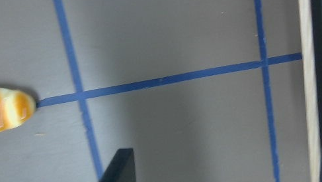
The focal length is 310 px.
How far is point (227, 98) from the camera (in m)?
0.418
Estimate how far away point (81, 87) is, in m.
0.381
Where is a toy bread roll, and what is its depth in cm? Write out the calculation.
Position in the image: (8, 108)
Endpoints: (12, 89), (12, 128)
Apparent size = 128 - 89 = 39 px
Actual size ≈ 4.5 cm
Depth = focal length · actual size / apparent size = 310 · 4.5 / 39 = 35.8 cm
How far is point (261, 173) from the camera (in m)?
0.449
